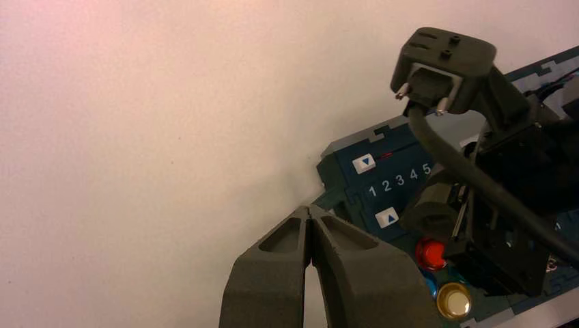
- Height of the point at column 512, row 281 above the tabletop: 22 cm
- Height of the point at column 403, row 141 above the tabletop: 9 cm
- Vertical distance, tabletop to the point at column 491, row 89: 22 cm
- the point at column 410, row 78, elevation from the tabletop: 22 cm
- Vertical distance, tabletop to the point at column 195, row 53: 0 cm
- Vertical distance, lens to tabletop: 38 cm
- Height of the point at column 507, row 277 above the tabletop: 22 cm
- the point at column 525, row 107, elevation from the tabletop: 22 cm
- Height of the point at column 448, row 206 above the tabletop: 17 cm
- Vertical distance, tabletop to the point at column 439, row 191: 16 cm
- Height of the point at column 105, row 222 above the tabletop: 0 cm
